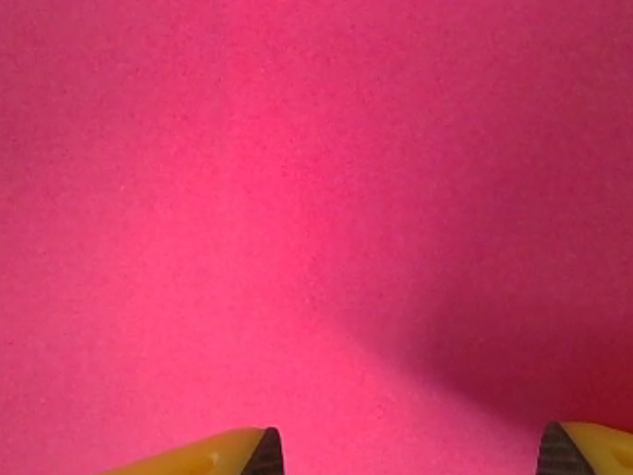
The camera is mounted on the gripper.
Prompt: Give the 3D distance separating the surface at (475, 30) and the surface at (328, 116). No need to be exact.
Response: Just about 0.03 m.

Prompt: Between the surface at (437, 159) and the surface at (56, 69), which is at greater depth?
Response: The surface at (56, 69), it's more distant.

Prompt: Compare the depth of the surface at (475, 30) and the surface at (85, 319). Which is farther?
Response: The surface at (85, 319) is farther.

